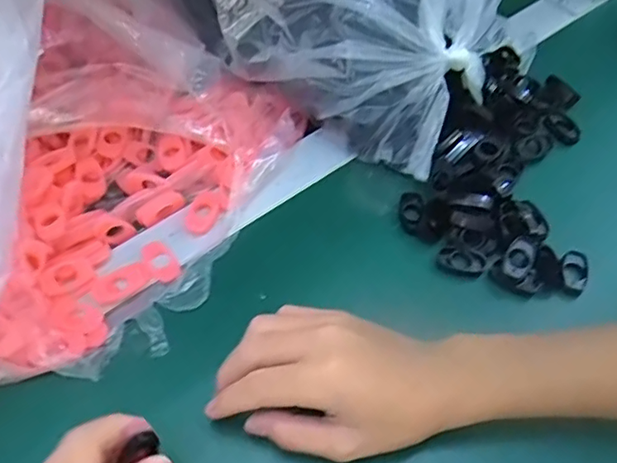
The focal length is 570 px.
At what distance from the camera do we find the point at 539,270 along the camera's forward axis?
0.372 m

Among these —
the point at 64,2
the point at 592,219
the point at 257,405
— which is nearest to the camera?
the point at 257,405

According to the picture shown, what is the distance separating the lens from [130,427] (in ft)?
0.855

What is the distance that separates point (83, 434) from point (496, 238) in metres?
0.279

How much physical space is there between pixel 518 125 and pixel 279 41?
20.2 centimetres

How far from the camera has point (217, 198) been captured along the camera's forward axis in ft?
1.313

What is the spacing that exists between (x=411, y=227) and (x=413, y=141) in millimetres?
66

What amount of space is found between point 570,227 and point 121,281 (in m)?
0.640

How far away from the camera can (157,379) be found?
1.098 feet

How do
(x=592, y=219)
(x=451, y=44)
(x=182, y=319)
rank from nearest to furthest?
(x=182, y=319)
(x=451, y=44)
(x=592, y=219)

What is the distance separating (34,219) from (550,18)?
51.6 centimetres

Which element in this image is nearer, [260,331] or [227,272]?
[260,331]

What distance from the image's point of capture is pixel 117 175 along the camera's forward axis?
427mm

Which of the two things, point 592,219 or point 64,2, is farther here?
point 592,219

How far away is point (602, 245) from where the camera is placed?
0.763m

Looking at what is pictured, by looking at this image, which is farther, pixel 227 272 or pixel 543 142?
pixel 543 142

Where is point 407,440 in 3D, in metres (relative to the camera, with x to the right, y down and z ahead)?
(0.050, 0.107, 0.289)

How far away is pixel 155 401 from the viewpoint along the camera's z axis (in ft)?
1.072

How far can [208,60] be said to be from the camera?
440 millimetres

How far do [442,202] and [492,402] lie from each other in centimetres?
14.9

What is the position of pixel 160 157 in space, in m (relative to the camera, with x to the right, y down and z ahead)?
(-0.111, -0.055, 0.423)

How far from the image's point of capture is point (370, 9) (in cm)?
37.5

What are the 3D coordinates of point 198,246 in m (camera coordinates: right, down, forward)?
(-0.075, 0.010, 0.384)
